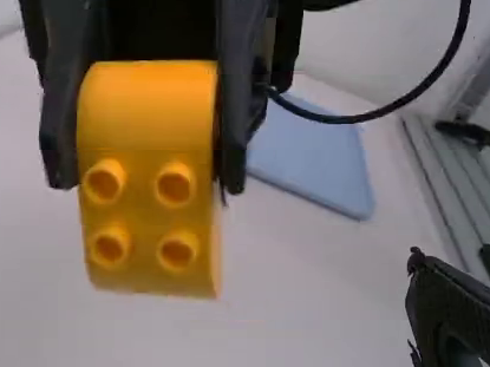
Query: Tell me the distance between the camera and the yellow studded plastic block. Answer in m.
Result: 0.100 meters
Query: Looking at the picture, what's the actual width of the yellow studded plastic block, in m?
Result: 0.028 meters
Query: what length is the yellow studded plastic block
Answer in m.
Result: 0.053 meters
